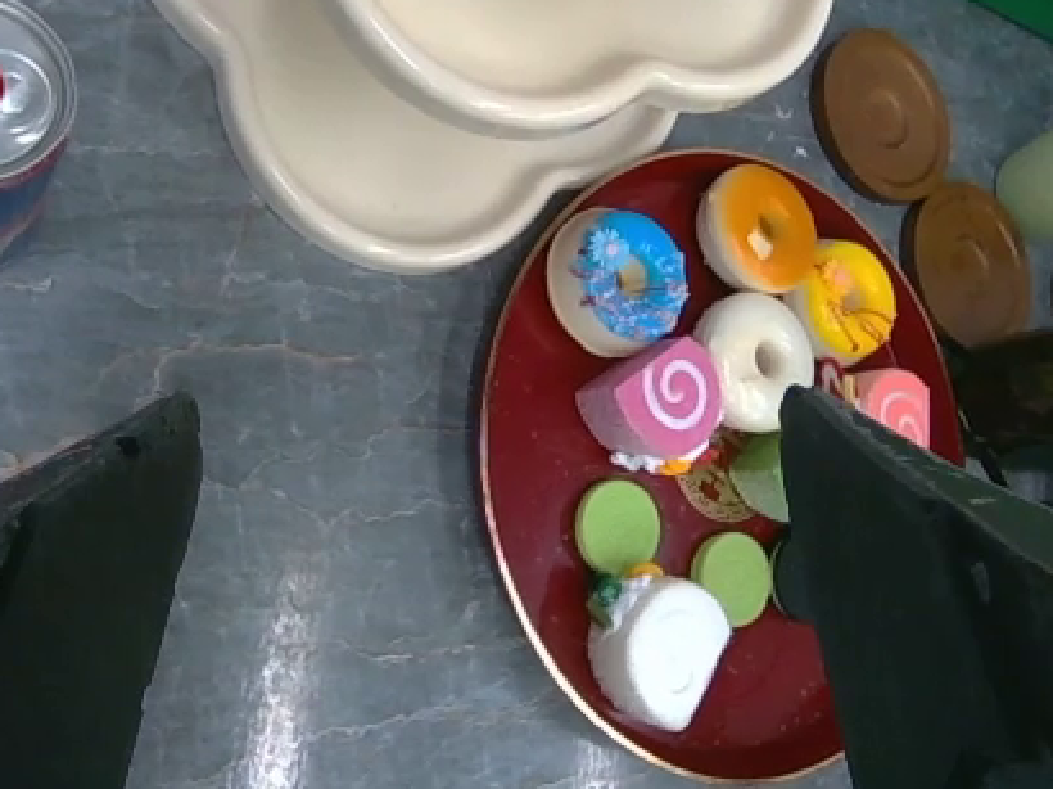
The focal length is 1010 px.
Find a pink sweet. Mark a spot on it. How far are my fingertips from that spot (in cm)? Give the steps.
Where the fingertips would meet: at (486, 411), depth ≈ 14.9 cm
Pink sweet: at (653, 404), depth ≈ 44.9 cm
Ahead = object depth − fingertip depth = 44.9 − 14.9 = 30.0 cm
Right of the fingertips ≈ 7.0 cm
Down from the fingertips ≈ 3.7 cm
Straight-line distance = √(ahead² + right² + down²) = √(30.0² + 7.0² + 3.7²) = 31.0 cm
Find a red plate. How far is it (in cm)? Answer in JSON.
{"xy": [761, 726], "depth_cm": 48.6}
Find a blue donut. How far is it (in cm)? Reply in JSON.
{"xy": [620, 237], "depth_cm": 45.6}
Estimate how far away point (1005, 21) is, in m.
0.705
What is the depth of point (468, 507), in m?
0.439
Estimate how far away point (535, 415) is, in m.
0.458
